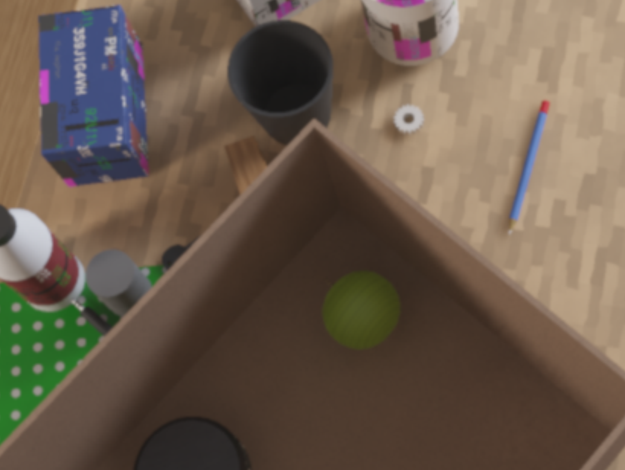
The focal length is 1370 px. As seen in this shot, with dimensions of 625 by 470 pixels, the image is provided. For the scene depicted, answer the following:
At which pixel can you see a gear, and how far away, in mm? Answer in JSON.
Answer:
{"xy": [404, 115], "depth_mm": 1131}

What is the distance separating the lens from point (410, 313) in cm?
107.8

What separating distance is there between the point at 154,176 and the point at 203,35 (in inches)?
5.24

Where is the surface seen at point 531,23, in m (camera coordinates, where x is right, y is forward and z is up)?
(0.186, 1.149, 0.180)

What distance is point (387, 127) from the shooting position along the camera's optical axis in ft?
3.73

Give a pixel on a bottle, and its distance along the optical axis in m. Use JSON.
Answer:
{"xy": [26, 257], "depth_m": 1.022}

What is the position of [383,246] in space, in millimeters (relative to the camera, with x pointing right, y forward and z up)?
(57, 1099, -9)

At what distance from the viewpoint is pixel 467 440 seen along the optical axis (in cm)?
104.1

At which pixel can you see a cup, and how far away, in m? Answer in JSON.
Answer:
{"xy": [282, 77], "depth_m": 1.143}

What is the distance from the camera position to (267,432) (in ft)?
3.49

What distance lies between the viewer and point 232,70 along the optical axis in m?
1.07

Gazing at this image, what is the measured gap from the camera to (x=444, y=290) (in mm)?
1074

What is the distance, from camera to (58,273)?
1.07 meters

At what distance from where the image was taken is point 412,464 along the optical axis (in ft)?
3.41
